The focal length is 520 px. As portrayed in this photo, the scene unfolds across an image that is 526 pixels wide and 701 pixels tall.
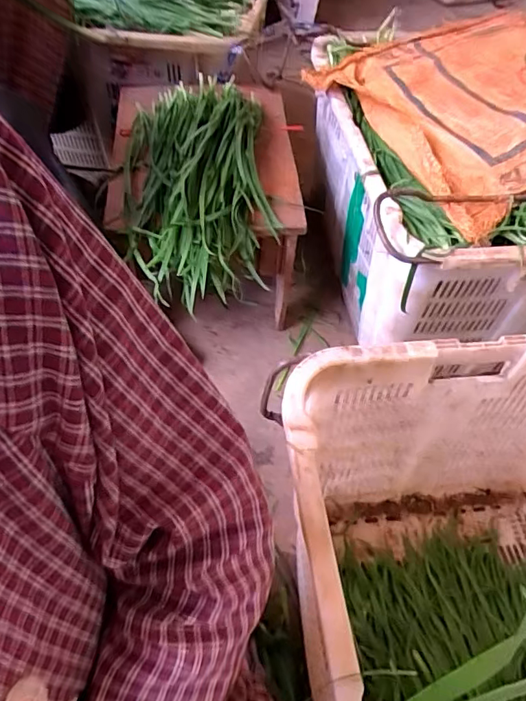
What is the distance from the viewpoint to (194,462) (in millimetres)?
304

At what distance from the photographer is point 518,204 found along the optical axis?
73.1cm

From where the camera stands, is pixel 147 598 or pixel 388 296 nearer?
pixel 147 598

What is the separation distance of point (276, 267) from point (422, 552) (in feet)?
1.81

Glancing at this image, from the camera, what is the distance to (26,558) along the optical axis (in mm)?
247

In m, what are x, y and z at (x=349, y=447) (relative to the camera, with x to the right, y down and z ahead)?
(0.117, 0.131, 0.703)

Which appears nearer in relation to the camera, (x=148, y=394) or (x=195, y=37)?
(x=148, y=394)

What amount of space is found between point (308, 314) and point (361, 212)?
280mm

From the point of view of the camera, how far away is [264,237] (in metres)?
0.87

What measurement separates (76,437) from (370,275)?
722 mm

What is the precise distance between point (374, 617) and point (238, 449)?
518 millimetres

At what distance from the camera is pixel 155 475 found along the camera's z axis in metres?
0.29

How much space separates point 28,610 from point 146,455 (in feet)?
0.30

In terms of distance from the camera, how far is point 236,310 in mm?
1089

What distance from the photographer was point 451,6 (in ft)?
6.74

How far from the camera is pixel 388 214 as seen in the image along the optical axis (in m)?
0.73

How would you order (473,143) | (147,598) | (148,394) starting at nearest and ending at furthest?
(148,394)
(147,598)
(473,143)

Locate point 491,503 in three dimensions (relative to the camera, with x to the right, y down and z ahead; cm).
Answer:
(37.5, 25.0, 85.0)

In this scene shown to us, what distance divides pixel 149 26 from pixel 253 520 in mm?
1103

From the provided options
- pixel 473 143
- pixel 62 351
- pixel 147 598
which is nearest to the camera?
pixel 62 351

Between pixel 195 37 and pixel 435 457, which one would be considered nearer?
pixel 435 457

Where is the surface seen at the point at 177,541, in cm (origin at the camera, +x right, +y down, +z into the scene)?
(-4.7, 10.6, 28.8)

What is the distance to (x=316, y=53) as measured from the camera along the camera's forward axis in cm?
104.1
